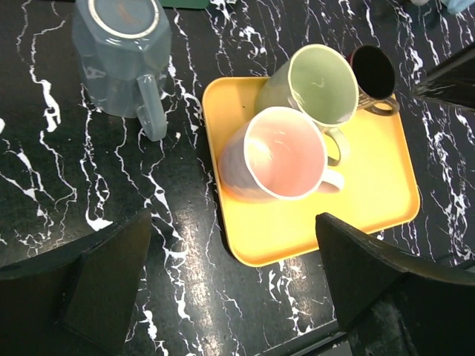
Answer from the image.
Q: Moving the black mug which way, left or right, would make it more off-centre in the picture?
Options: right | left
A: right
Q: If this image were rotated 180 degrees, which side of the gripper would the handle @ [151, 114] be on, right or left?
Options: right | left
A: right
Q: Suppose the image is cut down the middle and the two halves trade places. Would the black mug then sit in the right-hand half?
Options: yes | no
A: no
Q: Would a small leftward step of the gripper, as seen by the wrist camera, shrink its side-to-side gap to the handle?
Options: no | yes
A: yes
